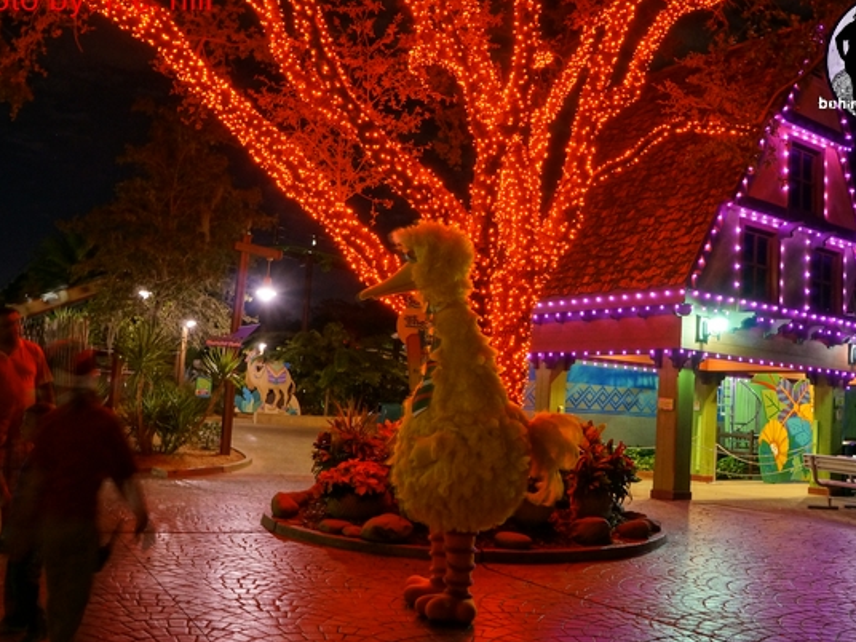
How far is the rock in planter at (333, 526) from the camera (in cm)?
993.8
